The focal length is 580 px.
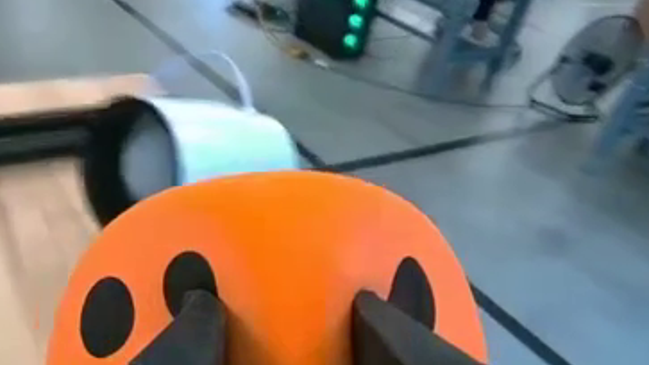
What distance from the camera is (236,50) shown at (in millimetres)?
3383

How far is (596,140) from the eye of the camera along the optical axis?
11.325 feet

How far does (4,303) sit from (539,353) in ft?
5.707

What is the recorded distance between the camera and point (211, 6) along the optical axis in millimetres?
3963

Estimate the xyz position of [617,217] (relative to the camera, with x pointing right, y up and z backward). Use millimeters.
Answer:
(1250, -158, -2718)

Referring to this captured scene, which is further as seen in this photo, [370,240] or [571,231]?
[571,231]

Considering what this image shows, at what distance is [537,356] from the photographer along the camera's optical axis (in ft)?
5.983

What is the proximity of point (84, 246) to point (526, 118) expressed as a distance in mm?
3309

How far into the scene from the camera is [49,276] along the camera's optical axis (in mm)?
446

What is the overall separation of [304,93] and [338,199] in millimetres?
3022

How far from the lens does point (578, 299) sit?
213.0 cm

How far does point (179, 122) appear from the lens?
1.238ft

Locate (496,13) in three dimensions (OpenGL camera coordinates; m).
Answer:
(1.038, 1.039, -3.865)

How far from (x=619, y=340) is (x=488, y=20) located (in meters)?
2.390

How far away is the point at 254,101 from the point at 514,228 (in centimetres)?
131.0

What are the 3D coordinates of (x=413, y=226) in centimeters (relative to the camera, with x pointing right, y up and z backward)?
(1.8, -0.9, -12.7)

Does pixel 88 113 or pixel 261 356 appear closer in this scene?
pixel 261 356

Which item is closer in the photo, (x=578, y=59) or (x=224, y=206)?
(x=224, y=206)

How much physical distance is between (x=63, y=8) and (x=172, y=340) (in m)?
3.750

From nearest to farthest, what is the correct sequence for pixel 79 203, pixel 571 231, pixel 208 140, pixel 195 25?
pixel 208 140 < pixel 79 203 < pixel 571 231 < pixel 195 25

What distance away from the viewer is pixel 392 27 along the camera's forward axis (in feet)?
14.486

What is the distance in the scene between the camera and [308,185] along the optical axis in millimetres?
114

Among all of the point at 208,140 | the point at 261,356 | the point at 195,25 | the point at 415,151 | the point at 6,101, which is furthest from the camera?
the point at 195,25
